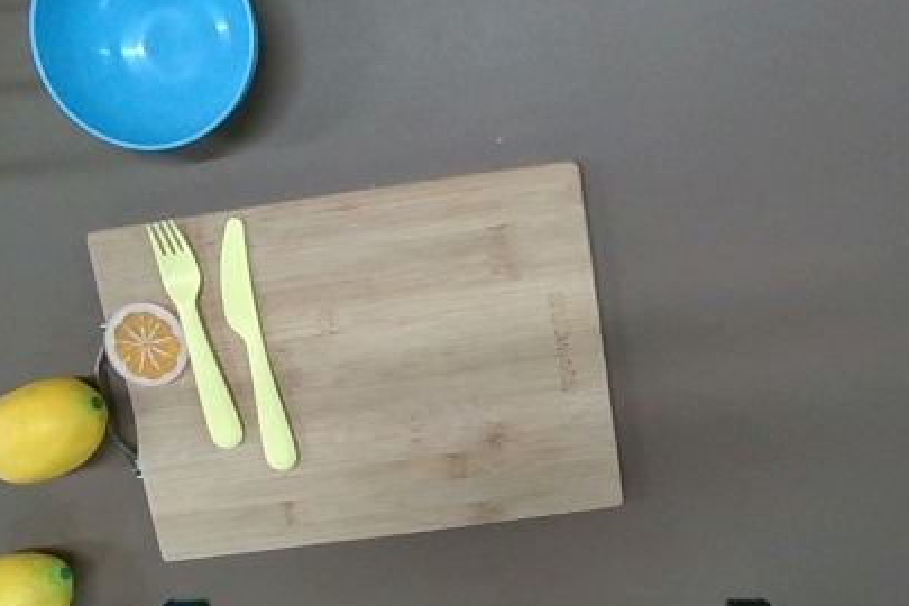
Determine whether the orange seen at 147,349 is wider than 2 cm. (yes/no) Yes.
